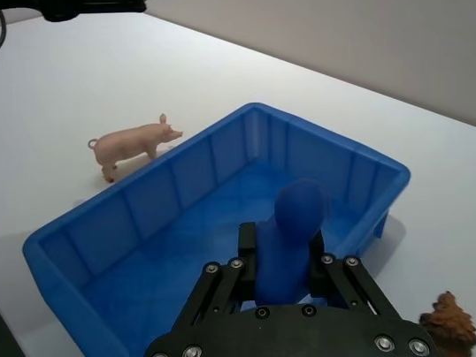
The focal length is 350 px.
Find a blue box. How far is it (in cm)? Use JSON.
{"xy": [116, 264], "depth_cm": 29.4}
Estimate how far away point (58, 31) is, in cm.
73.0
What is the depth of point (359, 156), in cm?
30.7
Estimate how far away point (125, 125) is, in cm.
47.1
